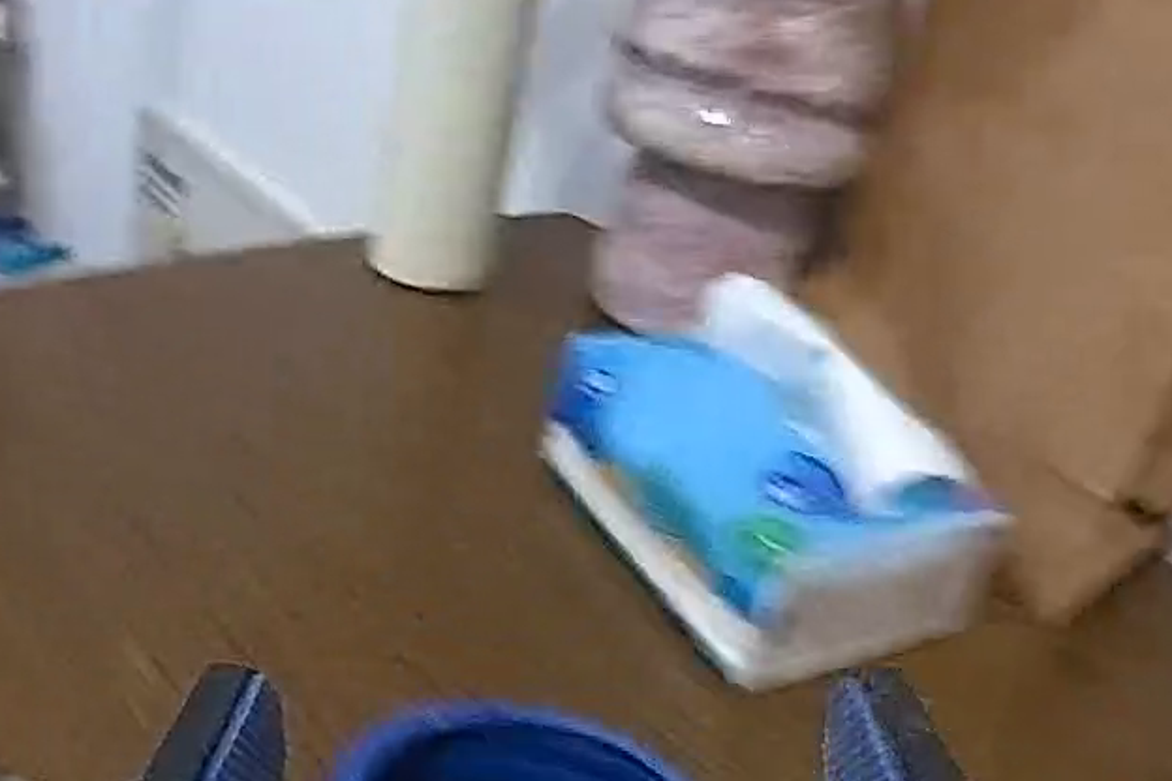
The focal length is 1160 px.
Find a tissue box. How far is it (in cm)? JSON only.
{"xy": [797, 517], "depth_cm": 33.3}
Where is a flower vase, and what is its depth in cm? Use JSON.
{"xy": [755, 59], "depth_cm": 47.7}
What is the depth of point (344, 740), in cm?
29.5
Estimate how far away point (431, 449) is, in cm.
43.4
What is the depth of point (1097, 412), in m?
0.392
